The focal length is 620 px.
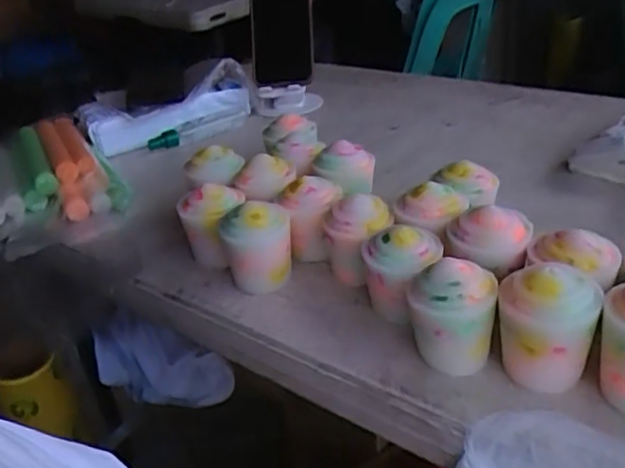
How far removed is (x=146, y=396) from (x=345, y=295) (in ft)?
1.756

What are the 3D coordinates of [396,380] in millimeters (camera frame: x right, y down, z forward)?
(56, 98, 413)

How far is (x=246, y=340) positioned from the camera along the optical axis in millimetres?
484

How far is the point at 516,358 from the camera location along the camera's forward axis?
1.240ft

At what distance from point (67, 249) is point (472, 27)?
49.83 inches

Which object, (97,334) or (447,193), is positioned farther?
(97,334)

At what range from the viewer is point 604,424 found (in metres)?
0.362

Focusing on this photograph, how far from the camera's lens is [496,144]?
0.711 meters

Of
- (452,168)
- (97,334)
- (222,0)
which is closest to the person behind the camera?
(452,168)

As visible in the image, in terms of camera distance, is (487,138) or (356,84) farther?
(356,84)

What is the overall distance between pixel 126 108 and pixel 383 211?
1.466 ft

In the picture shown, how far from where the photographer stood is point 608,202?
0.587 meters

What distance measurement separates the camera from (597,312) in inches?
14.21

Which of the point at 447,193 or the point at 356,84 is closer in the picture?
the point at 447,193

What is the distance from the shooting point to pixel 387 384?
41.4 cm

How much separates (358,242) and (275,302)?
0.088 metres

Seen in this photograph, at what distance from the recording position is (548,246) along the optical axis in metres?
0.420

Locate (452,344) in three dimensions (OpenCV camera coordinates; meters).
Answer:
(0.088, 0.070, 0.390)

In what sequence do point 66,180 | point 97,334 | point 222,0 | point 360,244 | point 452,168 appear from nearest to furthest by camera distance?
1. point 360,244
2. point 452,168
3. point 66,180
4. point 97,334
5. point 222,0

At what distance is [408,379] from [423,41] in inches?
52.55

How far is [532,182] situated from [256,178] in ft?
0.981

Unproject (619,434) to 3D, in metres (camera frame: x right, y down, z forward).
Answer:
(0.176, 0.115, 0.355)

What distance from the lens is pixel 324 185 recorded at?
527 millimetres
